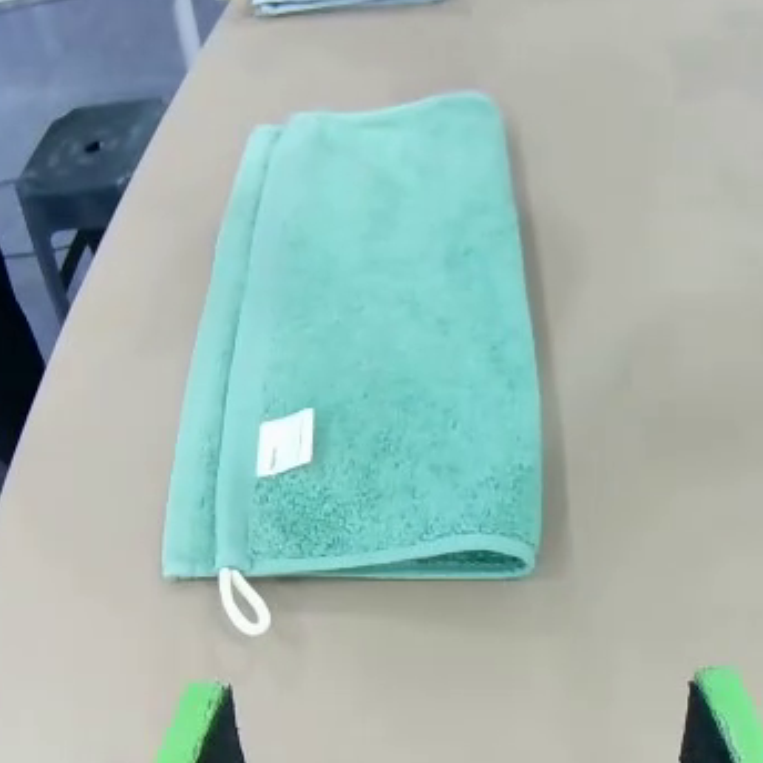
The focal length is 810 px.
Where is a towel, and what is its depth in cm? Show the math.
Pixel: (362, 371)
Edge pixels: (188, 381), (532, 338)
Apparent size = √((532 - 188)² + (381 - 338)²) = 347 px
True size ≈ 18.5 cm
Depth = focal length × true size / apparent size = 810 × 18.5 / 347 = 43.2 cm
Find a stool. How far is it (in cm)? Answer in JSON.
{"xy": [87, 156], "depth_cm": 123.5}
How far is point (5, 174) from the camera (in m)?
1.86
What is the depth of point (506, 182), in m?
0.47
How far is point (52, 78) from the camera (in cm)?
208.4
